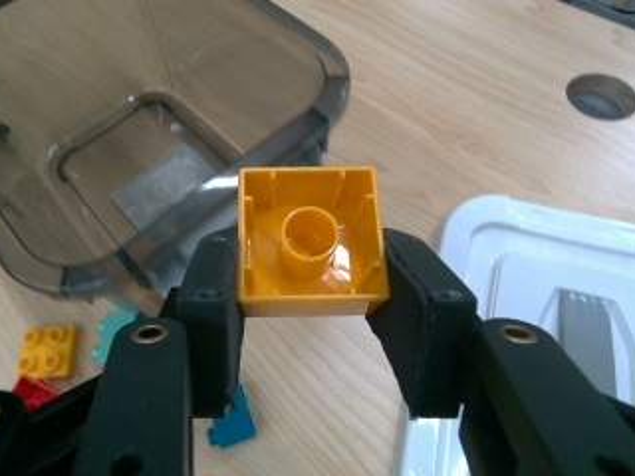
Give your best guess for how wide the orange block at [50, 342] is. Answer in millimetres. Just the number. 33
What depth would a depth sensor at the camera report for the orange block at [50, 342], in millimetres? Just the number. 259
